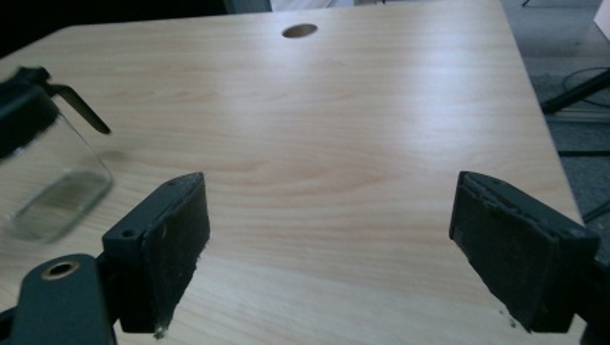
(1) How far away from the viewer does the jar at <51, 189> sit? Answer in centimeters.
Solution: Roughly 26.2 cm.
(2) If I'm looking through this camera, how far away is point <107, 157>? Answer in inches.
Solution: Somewhere near 11.2 in.
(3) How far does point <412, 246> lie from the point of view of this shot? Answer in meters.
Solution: Estimated at 0.174 m.
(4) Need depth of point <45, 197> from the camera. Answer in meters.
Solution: 0.255 m.
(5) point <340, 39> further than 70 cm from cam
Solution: No.
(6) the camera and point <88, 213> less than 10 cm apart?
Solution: No.
